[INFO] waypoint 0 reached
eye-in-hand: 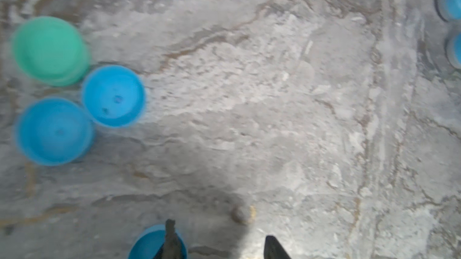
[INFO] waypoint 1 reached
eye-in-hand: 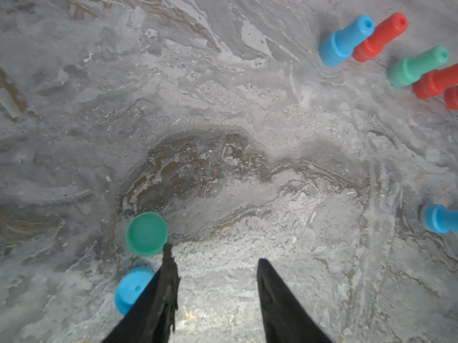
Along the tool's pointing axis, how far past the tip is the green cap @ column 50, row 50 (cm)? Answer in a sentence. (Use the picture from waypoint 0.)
Only counting the approach direction, the green cap @ column 50, row 50 is forward of the fingertip plane by 3.1 cm.
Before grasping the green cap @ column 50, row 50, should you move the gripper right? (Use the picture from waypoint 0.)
No.
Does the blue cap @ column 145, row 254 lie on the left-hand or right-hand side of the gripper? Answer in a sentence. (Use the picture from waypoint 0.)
Relative to my fingers, the blue cap @ column 145, row 254 is on my left.
